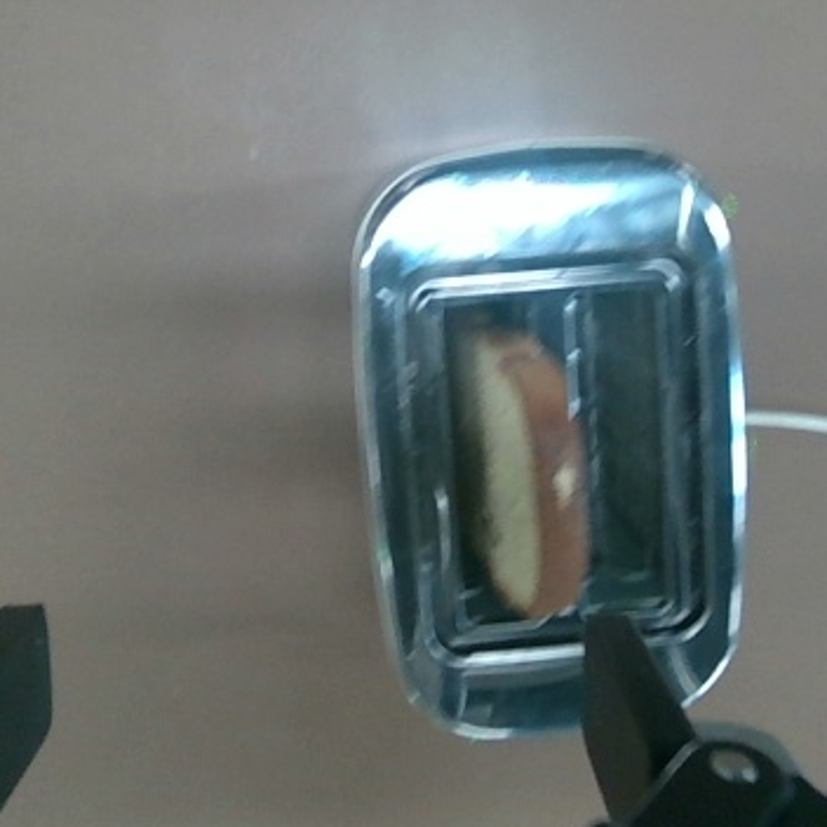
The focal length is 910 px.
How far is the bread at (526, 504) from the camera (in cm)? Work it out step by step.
True span ≈ 10.7 cm
Opposite edges: (516, 332), (533, 616)
Span in the image = √((533 - 516)² + (616 - 332)²) = 285 px
Depth = focal length × true span / span in the image = 910 × 10.7 / 285 = 34.2 cm
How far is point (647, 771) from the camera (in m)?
0.11
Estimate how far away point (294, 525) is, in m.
0.56
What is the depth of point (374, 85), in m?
0.53
